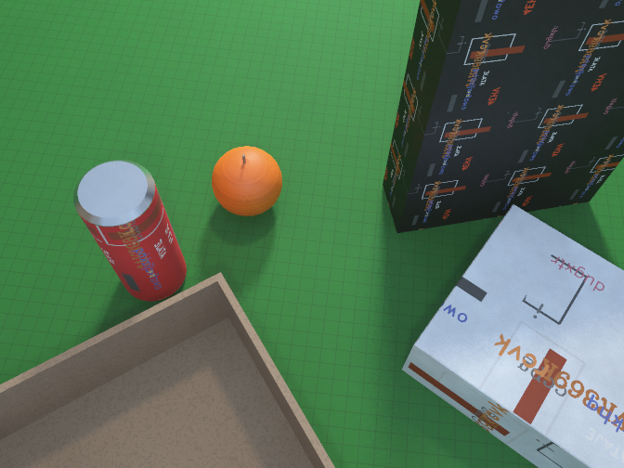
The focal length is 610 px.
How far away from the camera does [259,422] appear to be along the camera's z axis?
46.4 centimetres

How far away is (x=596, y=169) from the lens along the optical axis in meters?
0.52

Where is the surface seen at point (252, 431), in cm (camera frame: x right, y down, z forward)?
(-4.5, 14.9, 46.1)

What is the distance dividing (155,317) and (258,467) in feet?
0.44

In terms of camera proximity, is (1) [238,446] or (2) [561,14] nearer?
(2) [561,14]

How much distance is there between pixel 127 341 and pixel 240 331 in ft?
0.27

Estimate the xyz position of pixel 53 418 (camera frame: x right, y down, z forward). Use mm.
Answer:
(-194, 138, 465)

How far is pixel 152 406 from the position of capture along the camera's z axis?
0.47m

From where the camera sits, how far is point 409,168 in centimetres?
47.3

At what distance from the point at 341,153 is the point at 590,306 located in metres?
0.27

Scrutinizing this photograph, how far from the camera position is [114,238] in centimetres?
41.4

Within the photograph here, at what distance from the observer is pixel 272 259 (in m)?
0.54

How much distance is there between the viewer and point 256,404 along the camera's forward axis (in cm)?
47.1

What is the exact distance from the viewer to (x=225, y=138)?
0.60 m

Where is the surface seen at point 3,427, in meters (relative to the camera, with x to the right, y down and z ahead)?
(-0.220, 0.138, 0.444)

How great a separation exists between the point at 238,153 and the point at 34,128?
0.729ft

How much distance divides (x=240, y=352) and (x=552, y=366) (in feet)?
0.78

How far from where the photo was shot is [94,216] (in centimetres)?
40.0

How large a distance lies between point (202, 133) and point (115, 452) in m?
0.30
